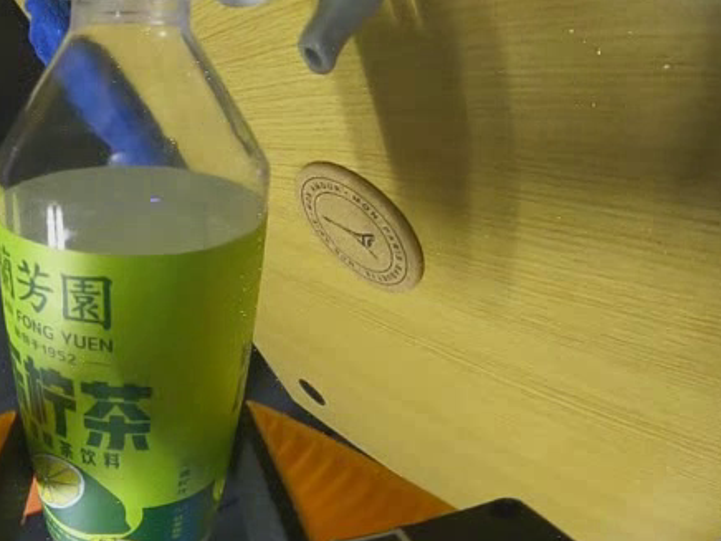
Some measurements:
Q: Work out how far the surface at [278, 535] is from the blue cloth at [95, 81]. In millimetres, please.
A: 107mm
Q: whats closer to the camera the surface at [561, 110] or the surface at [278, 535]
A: the surface at [278, 535]
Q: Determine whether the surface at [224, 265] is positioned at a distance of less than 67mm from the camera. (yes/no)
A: no
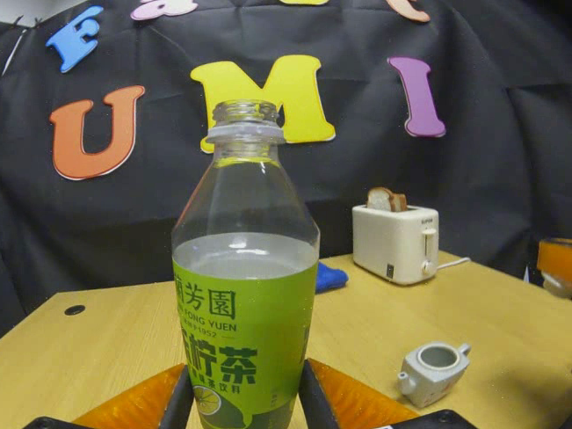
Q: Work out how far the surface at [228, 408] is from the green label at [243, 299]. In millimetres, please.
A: 66mm
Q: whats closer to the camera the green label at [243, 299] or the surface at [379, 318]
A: the green label at [243, 299]
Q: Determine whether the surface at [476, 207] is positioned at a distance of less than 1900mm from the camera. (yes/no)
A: yes
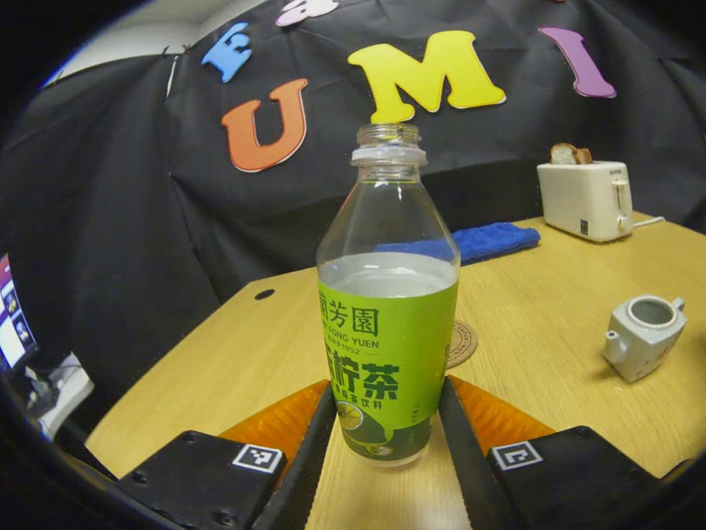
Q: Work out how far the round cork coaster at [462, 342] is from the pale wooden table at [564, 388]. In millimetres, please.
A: 119mm
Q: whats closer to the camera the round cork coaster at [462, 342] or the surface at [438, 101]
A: the round cork coaster at [462, 342]
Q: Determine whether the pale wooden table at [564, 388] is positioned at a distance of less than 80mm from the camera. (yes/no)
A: no
